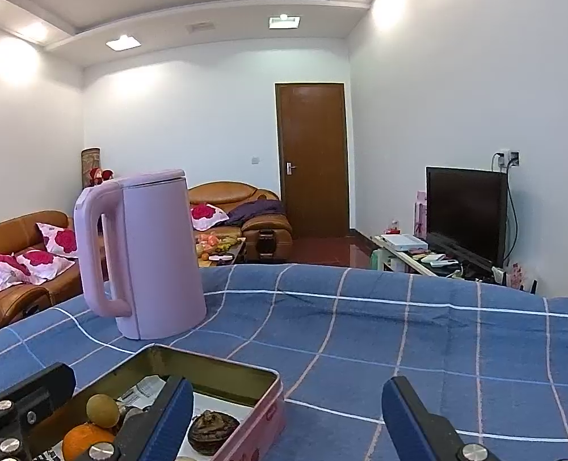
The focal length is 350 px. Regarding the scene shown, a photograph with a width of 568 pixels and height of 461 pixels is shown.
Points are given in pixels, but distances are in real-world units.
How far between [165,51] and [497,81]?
3.99 metres

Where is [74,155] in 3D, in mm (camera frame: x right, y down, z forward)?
(-2647, -1065, 3832)

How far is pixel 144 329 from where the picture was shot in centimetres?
42.1

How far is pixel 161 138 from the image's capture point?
4143 mm

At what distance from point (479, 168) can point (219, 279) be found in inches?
68.88

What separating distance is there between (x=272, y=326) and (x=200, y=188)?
3.69 meters

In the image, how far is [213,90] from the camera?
4.13m

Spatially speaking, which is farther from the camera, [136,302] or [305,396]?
[136,302]

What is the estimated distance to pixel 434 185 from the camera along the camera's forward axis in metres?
1.97

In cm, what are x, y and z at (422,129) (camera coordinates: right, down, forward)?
(102.0, -78.8, 240.1)

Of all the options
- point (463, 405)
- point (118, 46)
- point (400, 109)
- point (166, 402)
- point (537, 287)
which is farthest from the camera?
point (118, 46)

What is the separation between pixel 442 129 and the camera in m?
2.10

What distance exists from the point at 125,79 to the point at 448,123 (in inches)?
154.89

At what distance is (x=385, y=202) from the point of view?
3355 millimetres

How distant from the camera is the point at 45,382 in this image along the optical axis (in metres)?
0.11

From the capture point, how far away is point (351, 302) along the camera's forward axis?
41.6cm

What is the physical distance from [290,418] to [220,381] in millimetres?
73

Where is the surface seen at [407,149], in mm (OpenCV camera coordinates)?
(1010, -694, 2719)

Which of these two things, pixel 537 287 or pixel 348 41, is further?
pixel 348 41

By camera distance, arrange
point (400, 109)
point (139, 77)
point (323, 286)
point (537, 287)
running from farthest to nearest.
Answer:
1. point (139, 77)
2. point (400, 109)
3. point (537, 287)
4. point (323, 286)

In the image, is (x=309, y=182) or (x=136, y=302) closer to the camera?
(x=136, y=302)

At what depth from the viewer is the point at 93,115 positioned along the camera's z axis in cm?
402.6

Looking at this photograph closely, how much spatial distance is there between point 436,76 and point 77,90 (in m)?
4.26
